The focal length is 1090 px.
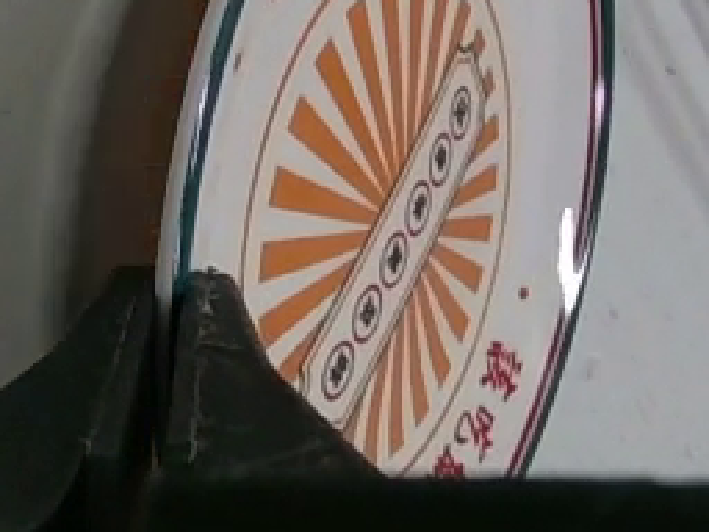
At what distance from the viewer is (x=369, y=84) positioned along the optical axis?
210 millimetres

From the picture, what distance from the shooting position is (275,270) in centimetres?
20.1

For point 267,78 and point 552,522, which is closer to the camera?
point 552,522

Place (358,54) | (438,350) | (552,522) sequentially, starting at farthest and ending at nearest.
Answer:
1. (438,350)
2. (358,54)
3. (552,522)

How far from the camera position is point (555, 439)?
34.3 centimetres

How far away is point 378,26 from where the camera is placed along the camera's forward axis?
207 mm

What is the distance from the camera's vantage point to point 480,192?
251 millimetres

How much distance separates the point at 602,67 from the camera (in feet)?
0.865

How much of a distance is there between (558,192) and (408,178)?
5.7 cm

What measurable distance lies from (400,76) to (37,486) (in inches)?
6.08

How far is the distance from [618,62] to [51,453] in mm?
255

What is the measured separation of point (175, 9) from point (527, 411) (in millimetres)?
153

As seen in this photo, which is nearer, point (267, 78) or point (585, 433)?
point (267, 78)

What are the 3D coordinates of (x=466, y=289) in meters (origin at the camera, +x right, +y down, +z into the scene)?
(0.025, 0.005, 0.256)

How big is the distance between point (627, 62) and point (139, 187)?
0.599 feet

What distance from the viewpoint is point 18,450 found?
0.272ft

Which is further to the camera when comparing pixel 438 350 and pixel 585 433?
pixel 585 433

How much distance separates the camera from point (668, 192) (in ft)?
1.157

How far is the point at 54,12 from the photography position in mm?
171

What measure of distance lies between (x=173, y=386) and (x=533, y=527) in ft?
0.231

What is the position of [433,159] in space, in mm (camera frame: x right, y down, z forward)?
(16, -23, 234)

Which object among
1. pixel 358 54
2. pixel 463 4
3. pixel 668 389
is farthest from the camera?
pixel 668 389

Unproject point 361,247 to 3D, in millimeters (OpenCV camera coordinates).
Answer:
(1, -4, 221)
